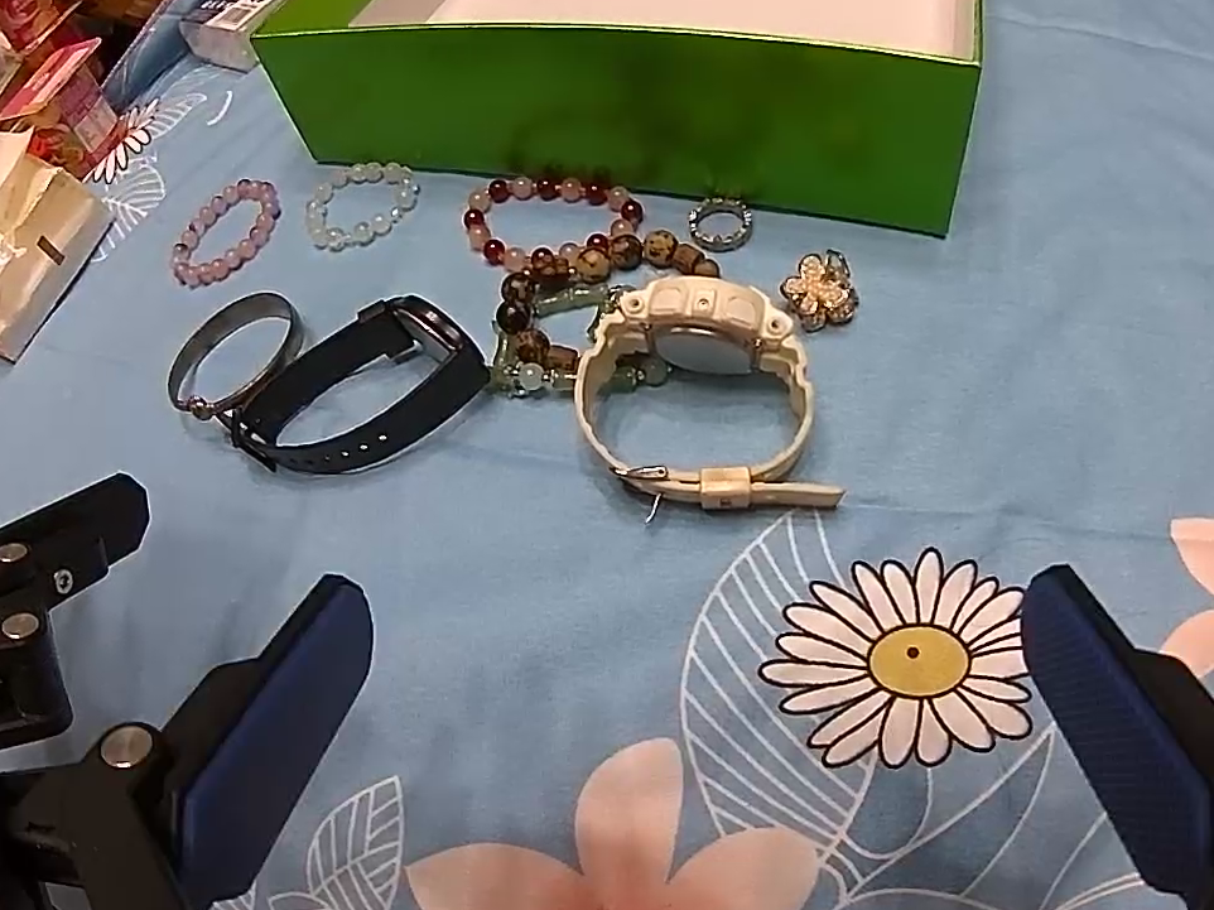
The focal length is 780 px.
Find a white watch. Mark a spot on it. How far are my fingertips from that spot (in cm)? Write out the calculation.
Where the fingertips would meet: at (707, 570), depth ≈ 12.9 cm
White watch: at (701, 323), depth ≈ 20.5 cm
Forward = object depth − fingertip depth = 20.5 − 12.9 = 7.6 cm
Right of the fingertips ≈ -0.1 cm
Down from the fingertips ≈ -4.5 cm
Total distance = √(forward² + right² + down²) = √(7.6² + (-0.1)² + (-4.5)²) = 8.8 cm
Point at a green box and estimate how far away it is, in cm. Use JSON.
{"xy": [554, 38], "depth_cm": 22.9}
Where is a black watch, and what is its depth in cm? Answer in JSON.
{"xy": [393, 328], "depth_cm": 23.5}
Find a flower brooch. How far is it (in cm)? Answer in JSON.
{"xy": [820, 294], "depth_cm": 23.5}
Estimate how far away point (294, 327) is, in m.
0.255
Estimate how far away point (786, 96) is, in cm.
22.7
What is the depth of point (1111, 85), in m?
0.304
